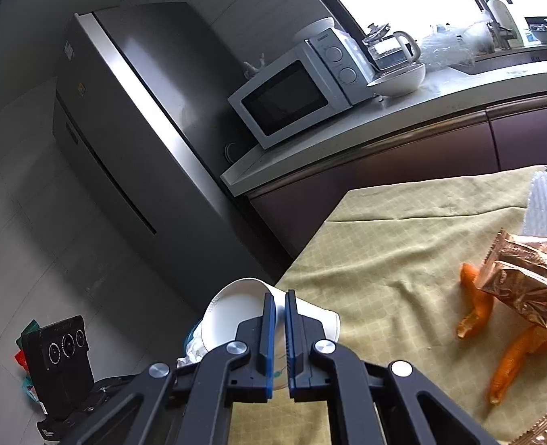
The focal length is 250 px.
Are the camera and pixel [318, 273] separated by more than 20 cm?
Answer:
yes
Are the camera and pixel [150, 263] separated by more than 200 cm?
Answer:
no
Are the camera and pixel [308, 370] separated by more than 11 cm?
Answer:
no
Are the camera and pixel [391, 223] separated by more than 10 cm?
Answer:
yes
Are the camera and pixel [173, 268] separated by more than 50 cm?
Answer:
yes
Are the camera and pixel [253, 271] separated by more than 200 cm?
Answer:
no
